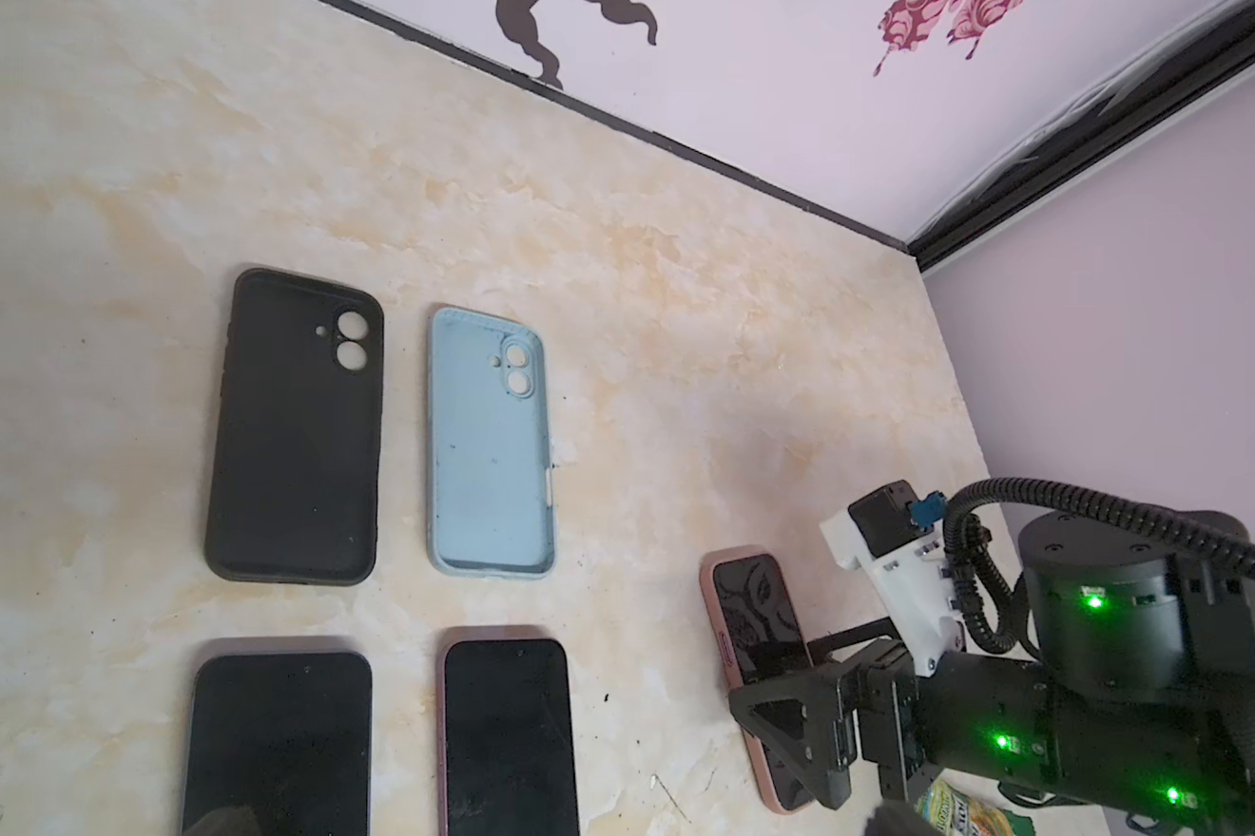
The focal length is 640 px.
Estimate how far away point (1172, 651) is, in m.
0.245
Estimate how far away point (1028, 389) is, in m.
0.735
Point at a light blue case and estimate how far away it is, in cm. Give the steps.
Location: (492, 445)
Edges: (492, 316), (492, 576)
Apparent span = 576 - 316 = 260 px
Actual span ≈ 15.2 cm
Distance = focal length × actual span / apparent span = 640 × 15.2 / 260 = 37.4 cm
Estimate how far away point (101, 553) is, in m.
0.258
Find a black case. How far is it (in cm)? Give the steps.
Location: (295, 476)
Edges: (289, 581), (302, 277)
Apparent span = √((302 - 289)² + (581 - 277)²) = 304 px
Actual span ≈ 15.0 cm
Distance = focal length × actual span / apparent span = 640 × 15.0 / 304 = 31.6 cm
